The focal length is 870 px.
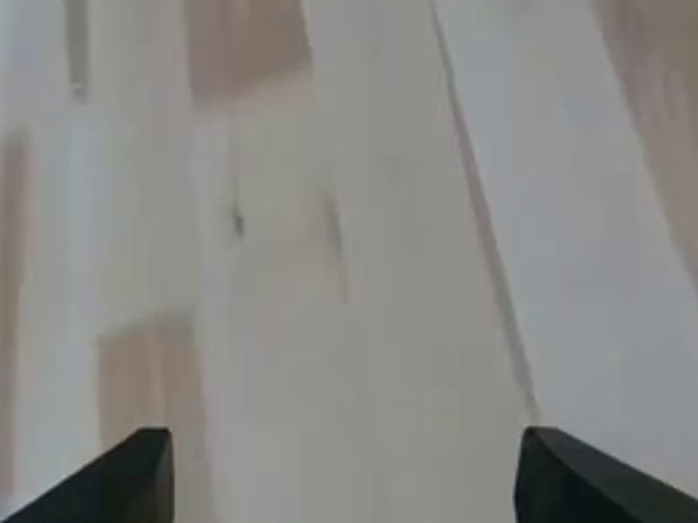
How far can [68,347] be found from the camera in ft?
0.94

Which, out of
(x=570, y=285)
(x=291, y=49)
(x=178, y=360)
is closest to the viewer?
(x=570, y=285)

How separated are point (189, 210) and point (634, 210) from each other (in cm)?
14.0

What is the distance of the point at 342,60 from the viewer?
0.30 m

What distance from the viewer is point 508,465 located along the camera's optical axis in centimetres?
22.2

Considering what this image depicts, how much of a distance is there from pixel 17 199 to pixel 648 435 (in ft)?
0.78

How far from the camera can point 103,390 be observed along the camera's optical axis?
0.27 metres

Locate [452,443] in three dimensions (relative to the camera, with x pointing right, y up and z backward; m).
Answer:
(0.027, -0.048, -0.229)

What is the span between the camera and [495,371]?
0.766 ft

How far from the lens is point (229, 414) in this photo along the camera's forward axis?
0.837 ft

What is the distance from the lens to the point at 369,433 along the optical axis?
238mm

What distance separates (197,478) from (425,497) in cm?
6.9

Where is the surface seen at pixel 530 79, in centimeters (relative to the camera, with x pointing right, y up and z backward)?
(5.3, 5.4, -26.7)

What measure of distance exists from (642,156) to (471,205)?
47 mm

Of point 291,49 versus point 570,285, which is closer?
point 570,285

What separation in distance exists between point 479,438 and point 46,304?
160 millimetres

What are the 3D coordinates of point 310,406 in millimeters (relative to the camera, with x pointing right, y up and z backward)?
(-12, -42, -247)

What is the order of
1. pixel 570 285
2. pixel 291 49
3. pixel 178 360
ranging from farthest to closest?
pixel 291 49 > pixel 178 360 > pixel 570 285

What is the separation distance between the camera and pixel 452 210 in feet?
0.85

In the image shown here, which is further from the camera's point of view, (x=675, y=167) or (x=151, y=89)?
(x=151, y=89)

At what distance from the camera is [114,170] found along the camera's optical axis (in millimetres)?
313

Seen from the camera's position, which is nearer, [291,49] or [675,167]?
[675,167]
